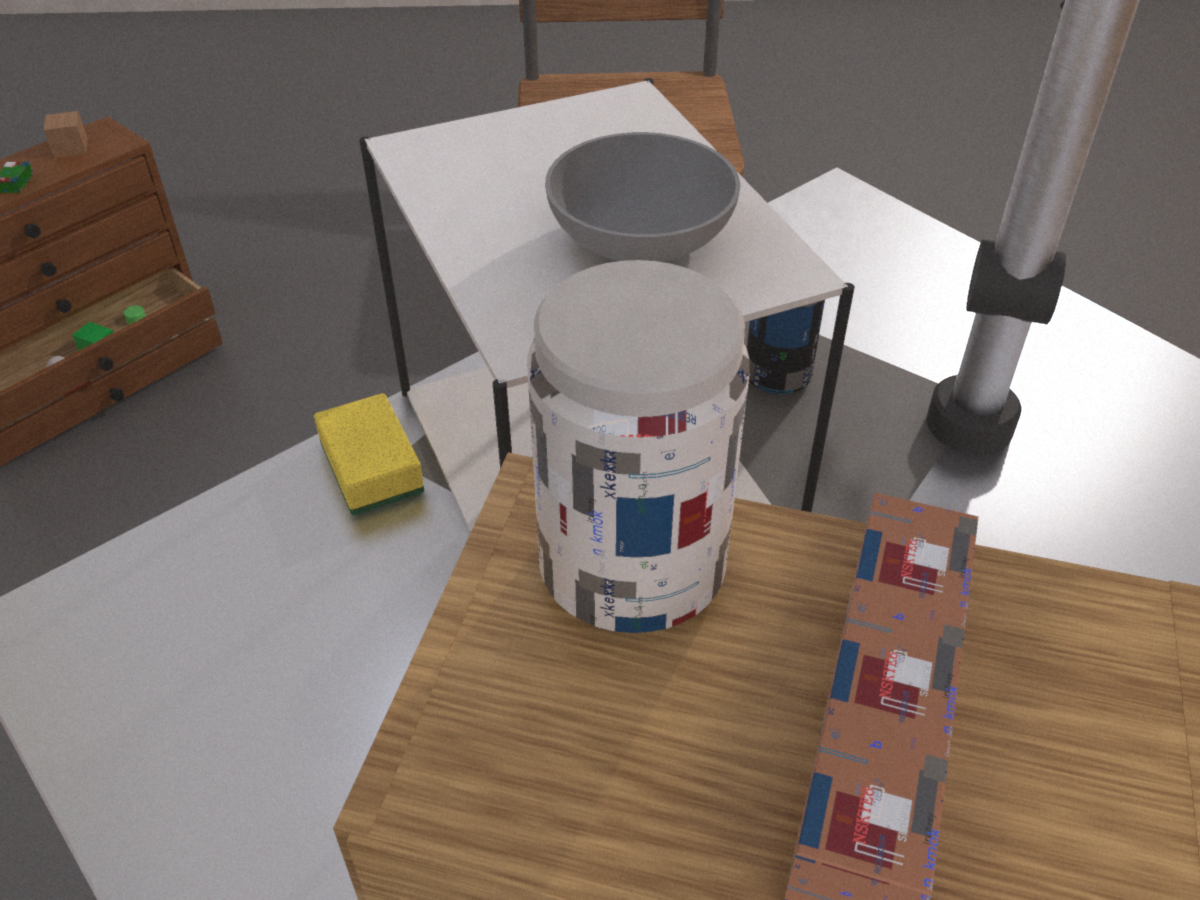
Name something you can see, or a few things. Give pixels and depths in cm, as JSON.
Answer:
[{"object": "box", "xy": [889, 711], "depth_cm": 42.4}, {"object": "sponge", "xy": [369, 453], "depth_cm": 93.6}]

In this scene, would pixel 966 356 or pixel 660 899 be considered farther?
pixel 966 356

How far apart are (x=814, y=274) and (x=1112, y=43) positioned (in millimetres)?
246

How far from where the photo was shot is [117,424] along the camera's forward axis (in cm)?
233.8

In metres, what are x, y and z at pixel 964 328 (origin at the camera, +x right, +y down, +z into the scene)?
(0.354, -0.118, 1.105)

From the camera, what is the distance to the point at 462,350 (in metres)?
2.504

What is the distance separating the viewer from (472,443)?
3.231 feet

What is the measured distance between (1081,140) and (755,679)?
512mm

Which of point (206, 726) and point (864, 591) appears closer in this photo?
point (864, 591)

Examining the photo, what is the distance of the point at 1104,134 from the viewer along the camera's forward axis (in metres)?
3.164

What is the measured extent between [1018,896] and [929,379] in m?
0.694

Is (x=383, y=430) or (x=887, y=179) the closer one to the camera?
(x=383, y=430)

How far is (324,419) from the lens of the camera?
0.965 m

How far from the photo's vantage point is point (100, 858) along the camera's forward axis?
0.725 m

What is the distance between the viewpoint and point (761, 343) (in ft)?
3.281

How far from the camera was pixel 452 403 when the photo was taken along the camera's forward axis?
1.021 meters

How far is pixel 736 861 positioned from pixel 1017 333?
0.608m

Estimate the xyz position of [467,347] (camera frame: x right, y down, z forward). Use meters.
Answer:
(-0.293, -0.226, 2.512)
